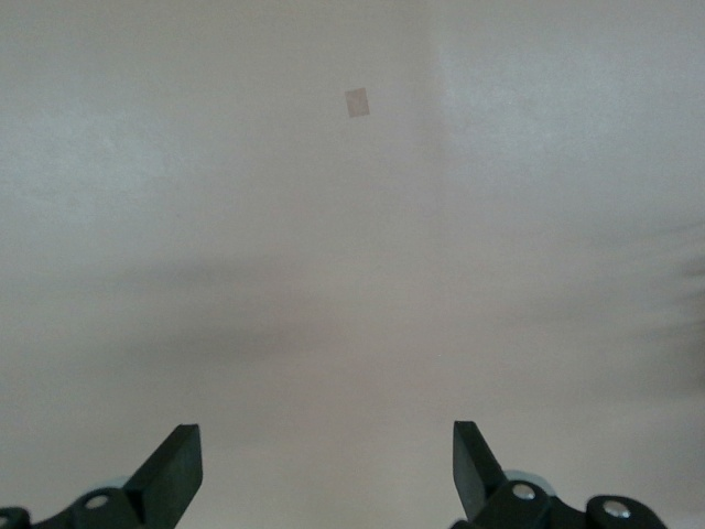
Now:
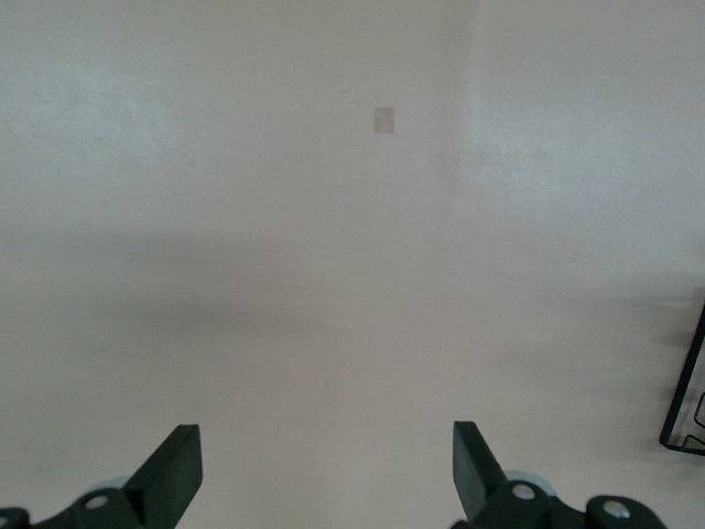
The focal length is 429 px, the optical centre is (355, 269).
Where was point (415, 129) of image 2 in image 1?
[391, 105]
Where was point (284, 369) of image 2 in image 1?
[311, 372]
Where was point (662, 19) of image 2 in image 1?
out of view
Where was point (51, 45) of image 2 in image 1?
[19, 102]
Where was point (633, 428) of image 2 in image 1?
[680, 364]
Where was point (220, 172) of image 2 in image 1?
[207, 190]
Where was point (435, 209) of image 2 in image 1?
[428, 182]
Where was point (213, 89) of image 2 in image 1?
[182, 110]
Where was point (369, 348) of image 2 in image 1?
[390, 335]
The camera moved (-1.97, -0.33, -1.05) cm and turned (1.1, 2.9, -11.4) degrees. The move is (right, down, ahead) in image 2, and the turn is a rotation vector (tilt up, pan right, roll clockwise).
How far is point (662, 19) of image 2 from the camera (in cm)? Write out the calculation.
Same point in image 1: out of view, so can't triangulate
Estimated depth ≈ 48.6 cm
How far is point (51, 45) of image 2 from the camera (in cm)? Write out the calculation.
Same point in image 1: (19, 102)
Lens distortion: small
Without the rotation = (19, 102) rotated by (-1.1, -2.9, 11.4) degrees = (27, 38)
Parallax in x = 27 - 51 = -24 px
Pixels from centre = 27 - 355 = -328 px
Depth = (focal length × move right - pixels from centre × move ahead) / parallax = (429 × (-1.97) - (-328) × (-1.05)) / (-24) = (-845.13 - 344.4) / (-24) = -1189.53 / (-24) = 49.6 cm
